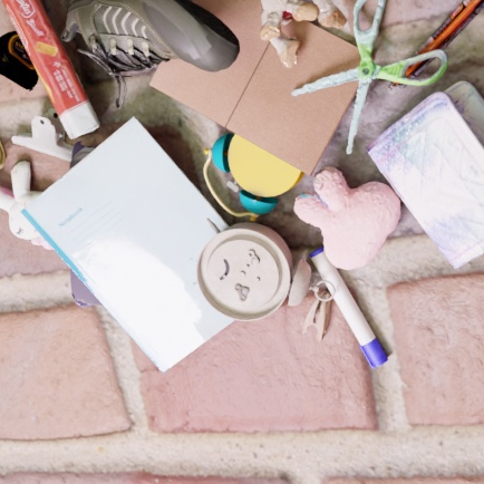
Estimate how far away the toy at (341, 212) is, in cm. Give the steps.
Edge pixels: (299, 195), (375, 258)
Actual span ≈ 10.4 cm
Apparent span = √((375 - 299)² + (258 - 195)²) = 99 px
Focal length ≈ 1020 px
Distance from the camera = focal length × actual span / apparent span = 1020 × 10.4 / 99 = 107.2 cm
